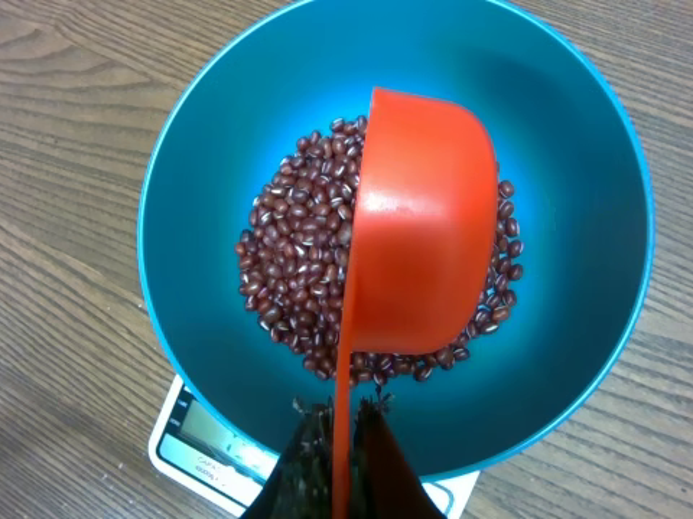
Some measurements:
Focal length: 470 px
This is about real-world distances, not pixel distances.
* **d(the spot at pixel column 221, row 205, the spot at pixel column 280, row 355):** 7 cm
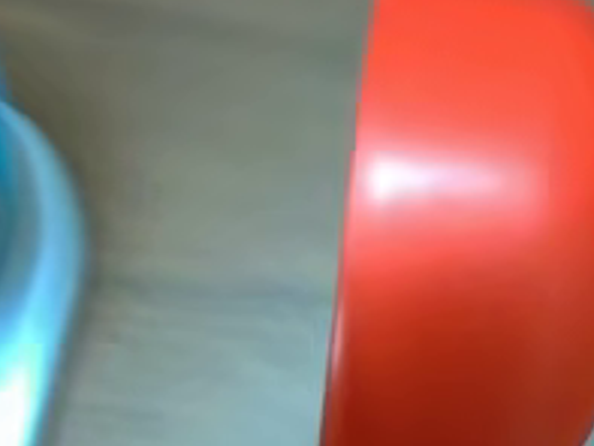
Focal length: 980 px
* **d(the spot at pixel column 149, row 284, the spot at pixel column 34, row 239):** 5 cm
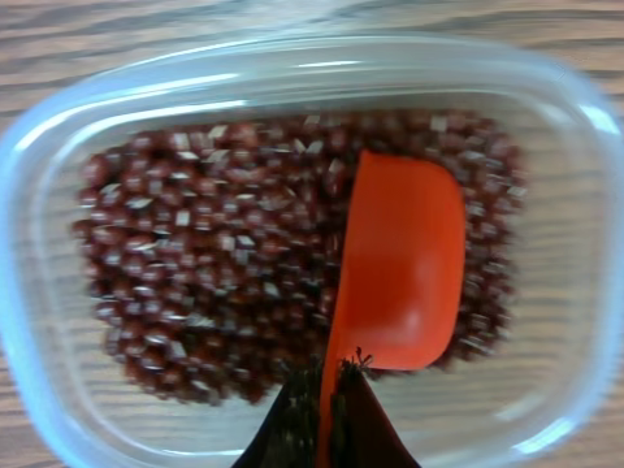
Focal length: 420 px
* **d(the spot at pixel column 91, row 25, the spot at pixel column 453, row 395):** 22 cm
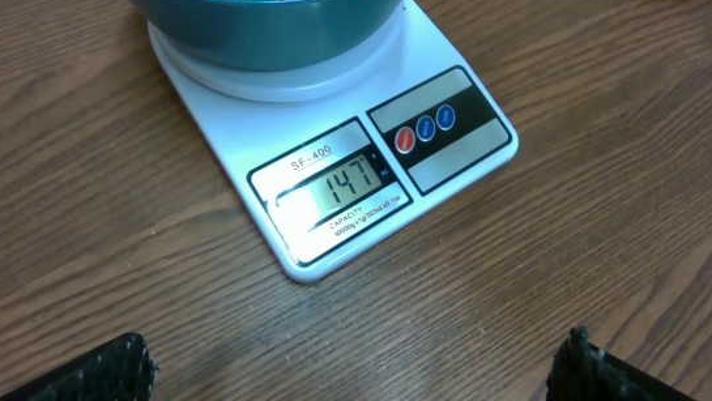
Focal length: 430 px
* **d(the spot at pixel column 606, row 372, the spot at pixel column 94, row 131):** 26 cm
